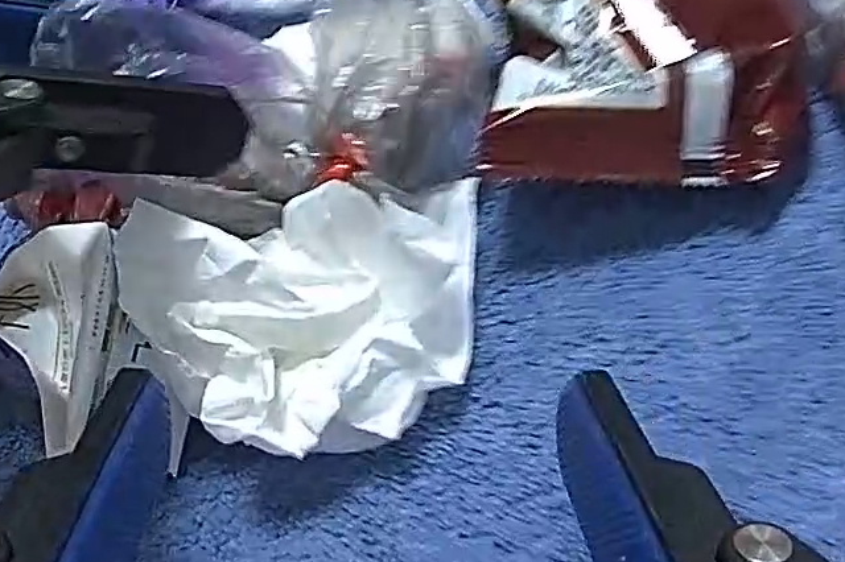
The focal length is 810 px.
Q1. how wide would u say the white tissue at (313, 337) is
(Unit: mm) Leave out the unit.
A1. 66

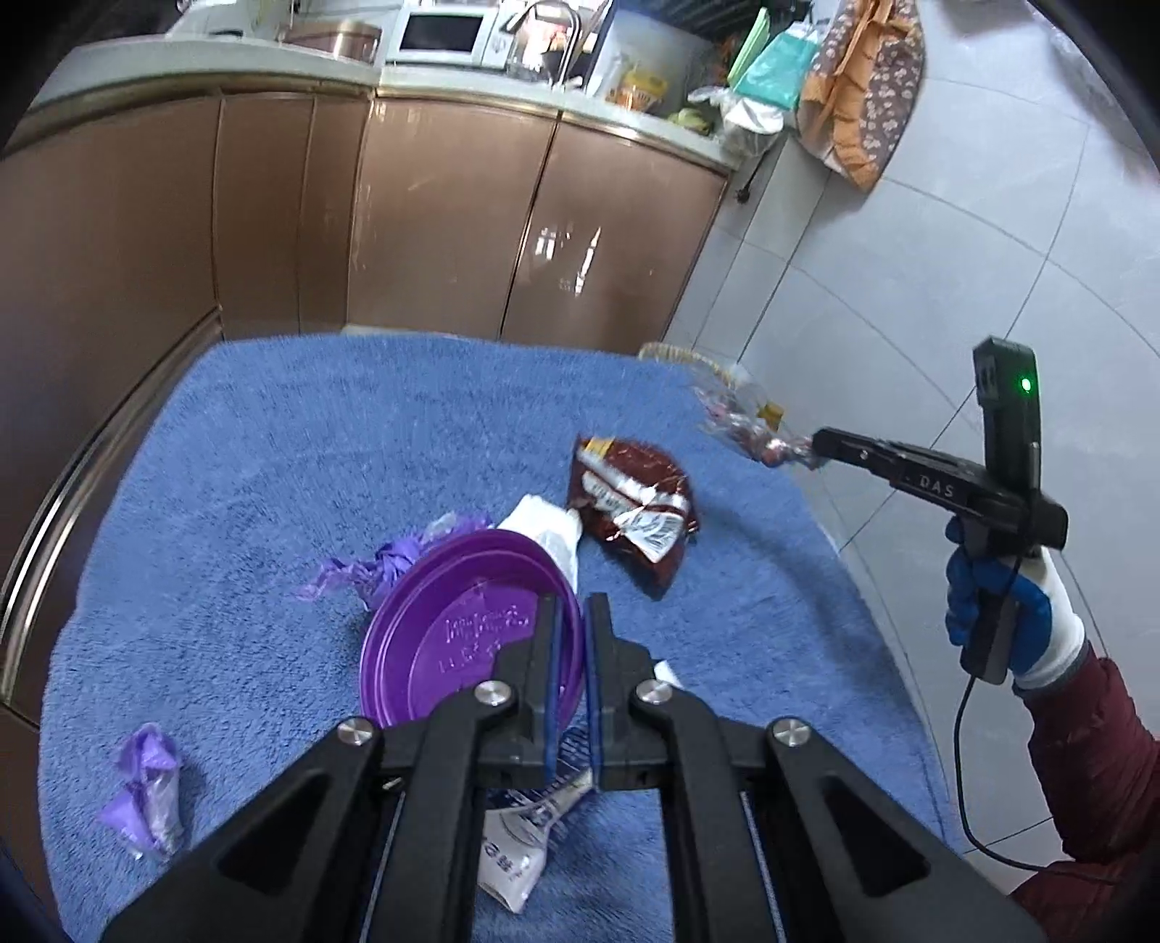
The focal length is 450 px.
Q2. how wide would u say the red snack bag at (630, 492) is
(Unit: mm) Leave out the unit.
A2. 95

